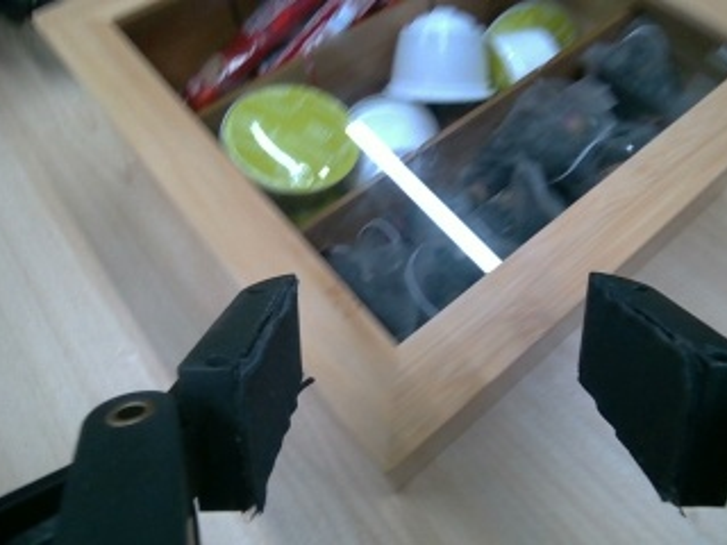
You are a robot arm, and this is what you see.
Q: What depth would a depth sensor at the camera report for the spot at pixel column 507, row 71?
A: Looks like 213 mm.
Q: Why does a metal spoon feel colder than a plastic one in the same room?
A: Metal conducts heat away from your hand faster than plastic does.
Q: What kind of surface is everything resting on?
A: It is resting on a pale surface with a wood-grain look.
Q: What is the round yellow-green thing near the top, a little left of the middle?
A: A capsule with a green top
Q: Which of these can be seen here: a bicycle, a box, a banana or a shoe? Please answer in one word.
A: Box
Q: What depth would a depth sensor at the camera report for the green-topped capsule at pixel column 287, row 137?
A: Close to 193 mm.
